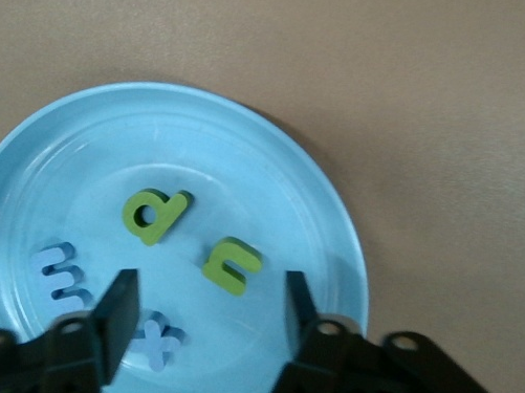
Operator: The blue plate @ (51, 191) is the target. How far do I shift sideways and vertically to align in centimeters? Positive means left and up.
Robot: (+8.4, +3.8)
Operator: How far do I shift left or right to line up with the small green letter @ (168, 209) in centimeters? Positive means left.
Robot: +2.3
Operator: For this image, determine the depth of the blue plate @ (51, 191). Give it in centimeters.
Robot: 20.8
Operator: How far does the hand need to go straight ahead to be even with the small green letter @ (168, 209) in centimeters?
Robot: 3.7
Operator: How far should the fingers shift up or down, in the wrist frame, to be in line with the small green letter @ (168, 209) in centimeters? Count up as positive.
Robot: +3.1
